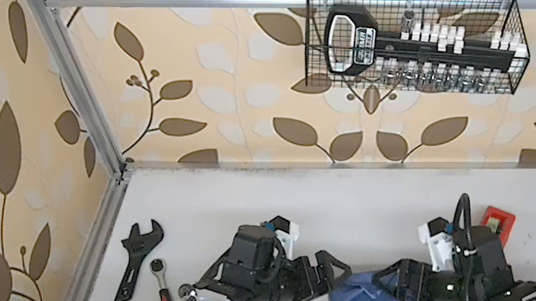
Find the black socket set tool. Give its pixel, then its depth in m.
(417, 55), 0.869 m
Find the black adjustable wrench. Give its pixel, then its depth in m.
(139, 242), 1.080 m
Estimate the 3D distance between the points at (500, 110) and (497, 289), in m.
0.531
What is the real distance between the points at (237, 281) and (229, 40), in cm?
51.1
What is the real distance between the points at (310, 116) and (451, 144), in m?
0.331
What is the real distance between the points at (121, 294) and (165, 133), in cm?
38.6
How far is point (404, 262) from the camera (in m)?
0.825
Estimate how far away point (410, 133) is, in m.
1.197
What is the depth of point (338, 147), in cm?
122.4
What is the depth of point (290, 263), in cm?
81.8
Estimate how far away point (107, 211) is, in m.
1.212
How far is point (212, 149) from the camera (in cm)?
122.7
